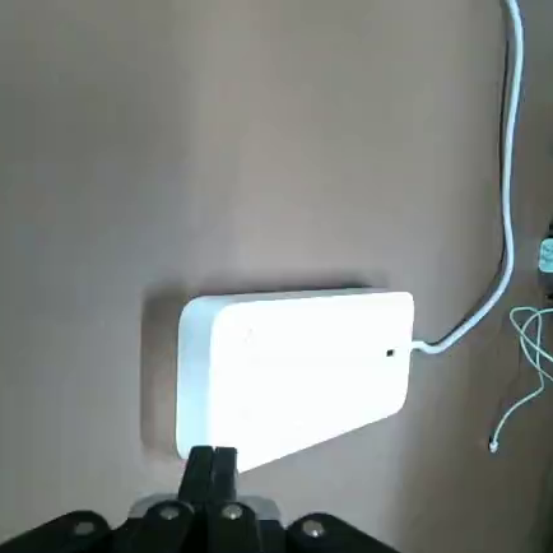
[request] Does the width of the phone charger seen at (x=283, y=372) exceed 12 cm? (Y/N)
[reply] N.
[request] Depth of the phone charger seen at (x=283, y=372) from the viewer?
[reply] The depth of the phone charger seen at (x=283, y=372) is 26.2 cm.
